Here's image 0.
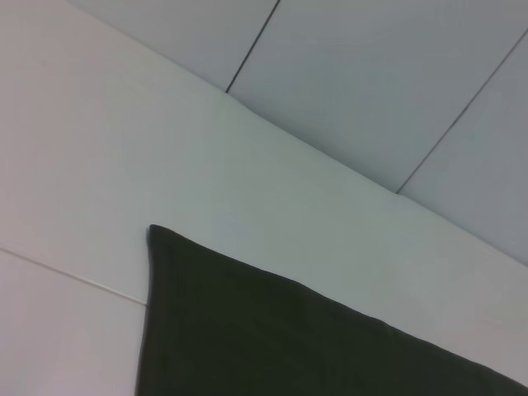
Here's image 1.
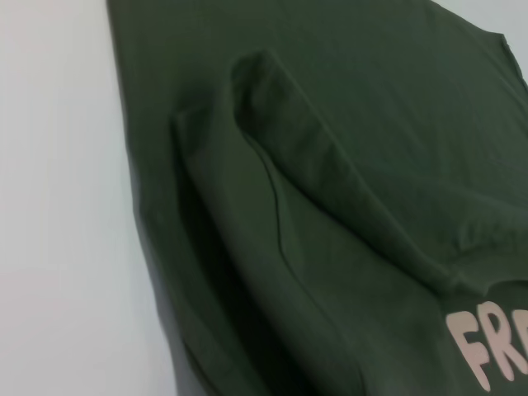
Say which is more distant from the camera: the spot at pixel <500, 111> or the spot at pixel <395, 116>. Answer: The spot at pixel <500, 111>
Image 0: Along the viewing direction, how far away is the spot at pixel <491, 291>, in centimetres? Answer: About 79.5 centimetres
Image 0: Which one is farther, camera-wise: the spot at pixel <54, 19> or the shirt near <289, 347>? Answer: The spot at pixel <54, 19>
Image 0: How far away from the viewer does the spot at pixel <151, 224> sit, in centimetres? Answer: About 39.9 centimetres
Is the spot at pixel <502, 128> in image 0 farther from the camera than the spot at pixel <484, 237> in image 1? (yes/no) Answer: Yes
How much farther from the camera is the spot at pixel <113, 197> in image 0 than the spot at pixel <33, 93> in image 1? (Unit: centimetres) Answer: 18.1 centimetres
